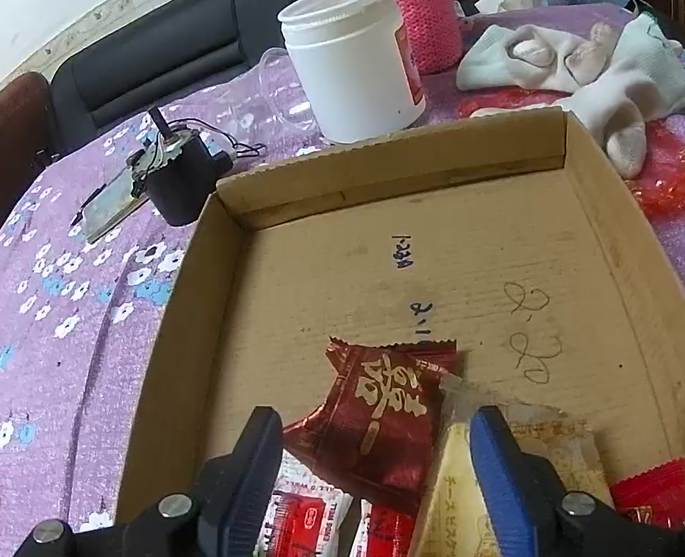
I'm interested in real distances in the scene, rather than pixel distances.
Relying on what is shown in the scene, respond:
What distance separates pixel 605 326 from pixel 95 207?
457 millimetres

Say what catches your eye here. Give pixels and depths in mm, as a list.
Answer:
- purple floral cloth (34, 303): 352 mm
- white jar (354, 60): 274 mm
- shallow brown cardboard box (630, 215): 154 mm
- dark red foil snack packet (381, 414): 139 mm

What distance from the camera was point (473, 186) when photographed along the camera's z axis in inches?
9.34

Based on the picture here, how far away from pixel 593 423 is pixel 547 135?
150mm

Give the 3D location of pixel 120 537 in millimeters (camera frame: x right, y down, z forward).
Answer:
(-44, 48, 68)

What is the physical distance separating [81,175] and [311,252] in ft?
1.521

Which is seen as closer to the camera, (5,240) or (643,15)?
(643,15)

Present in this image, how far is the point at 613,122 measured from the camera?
21.1 centimetres

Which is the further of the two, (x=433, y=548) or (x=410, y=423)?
(x=410, y=423)

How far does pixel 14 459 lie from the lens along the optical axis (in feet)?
0.761

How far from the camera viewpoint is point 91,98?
134.6 centimetres

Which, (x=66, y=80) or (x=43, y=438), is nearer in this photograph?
(x=43, y=438)

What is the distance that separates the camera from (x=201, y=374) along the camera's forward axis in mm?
211

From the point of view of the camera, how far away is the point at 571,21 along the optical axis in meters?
0.368

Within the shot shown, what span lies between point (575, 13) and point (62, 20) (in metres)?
1.826

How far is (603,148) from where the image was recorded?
0.721 ft

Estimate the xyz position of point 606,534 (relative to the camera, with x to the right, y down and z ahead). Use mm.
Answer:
(44, 43, 58)

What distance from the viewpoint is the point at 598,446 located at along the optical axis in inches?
5.24
